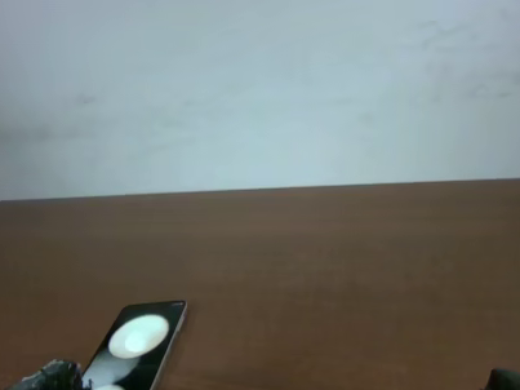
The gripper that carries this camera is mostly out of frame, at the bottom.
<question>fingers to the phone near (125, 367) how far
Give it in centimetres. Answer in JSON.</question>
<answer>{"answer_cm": 31.1}</answer>
